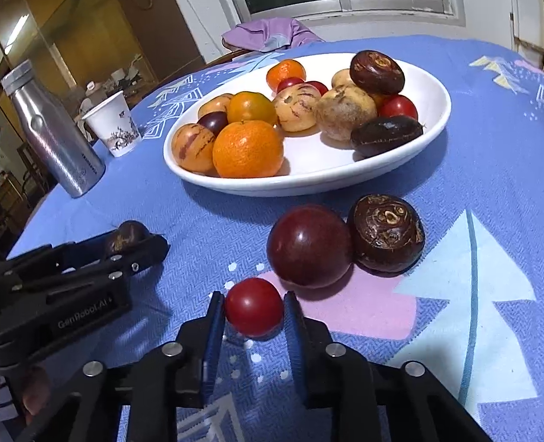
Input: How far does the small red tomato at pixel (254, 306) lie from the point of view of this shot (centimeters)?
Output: 11.0 centimeters
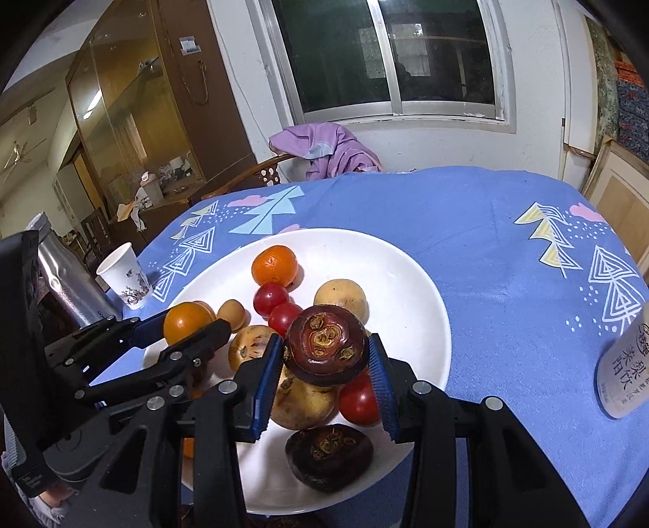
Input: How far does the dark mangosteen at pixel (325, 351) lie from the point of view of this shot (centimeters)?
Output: 10.8 centimeters
